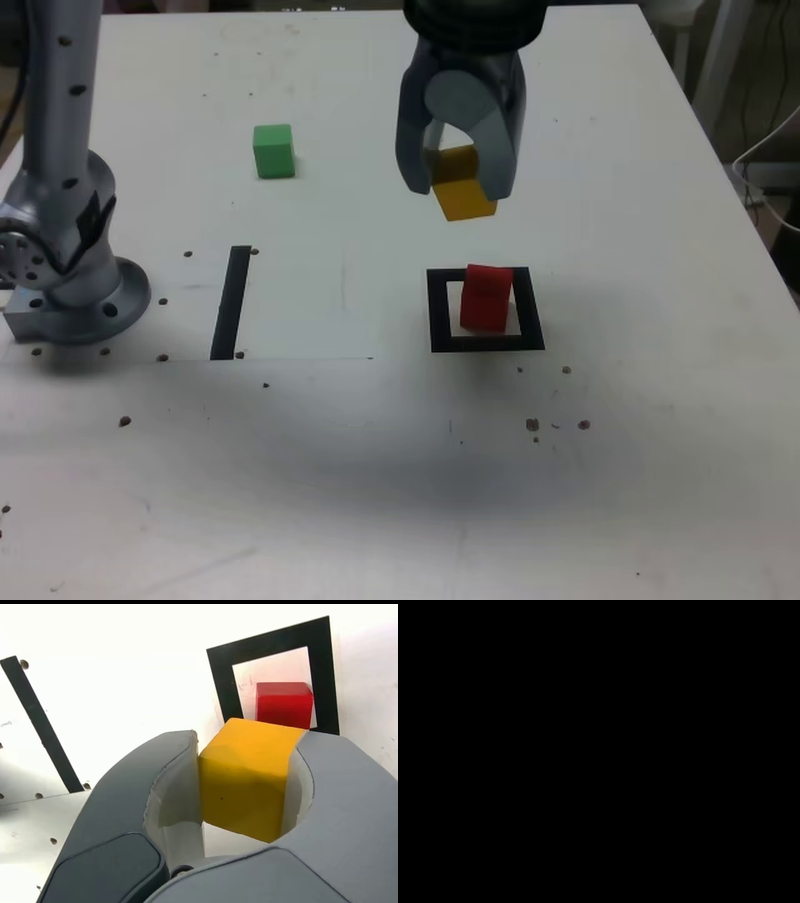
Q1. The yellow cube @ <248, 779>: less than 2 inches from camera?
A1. no

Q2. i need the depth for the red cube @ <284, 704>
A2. 9.2 inches

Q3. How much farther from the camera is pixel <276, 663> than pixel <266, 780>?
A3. 5.8 inches

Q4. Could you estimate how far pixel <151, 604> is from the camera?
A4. 9.9 inches

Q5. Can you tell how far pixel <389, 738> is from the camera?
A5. 10.8 inches

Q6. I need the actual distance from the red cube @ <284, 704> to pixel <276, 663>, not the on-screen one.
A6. 1.8 inches

